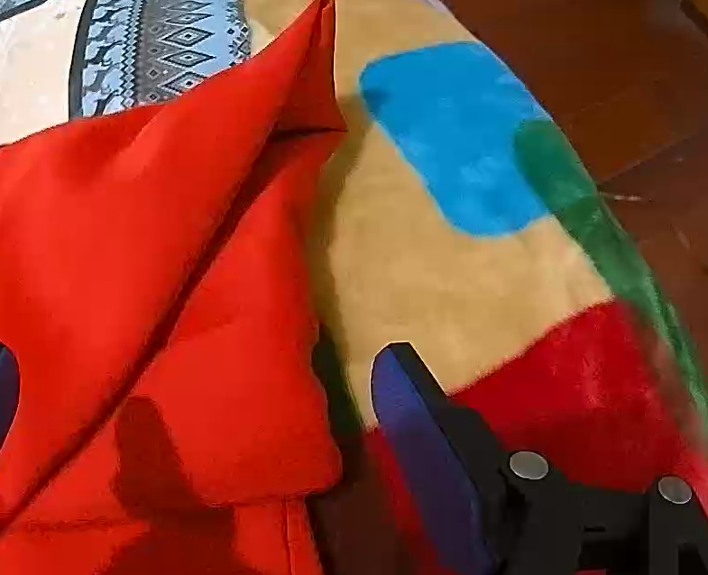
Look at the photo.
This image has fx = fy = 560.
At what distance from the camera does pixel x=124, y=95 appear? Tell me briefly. 0.221 metres from the camera.
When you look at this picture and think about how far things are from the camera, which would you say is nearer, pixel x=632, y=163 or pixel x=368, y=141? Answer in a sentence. The closer one is pixel x=368, y=141.
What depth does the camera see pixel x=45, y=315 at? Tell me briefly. About 0.155 metres.
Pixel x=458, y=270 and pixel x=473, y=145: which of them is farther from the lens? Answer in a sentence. I think pixel x=473, y=145.
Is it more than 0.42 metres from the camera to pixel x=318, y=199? No.
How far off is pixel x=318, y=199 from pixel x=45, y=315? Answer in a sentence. That's roughly 0.110 metres.
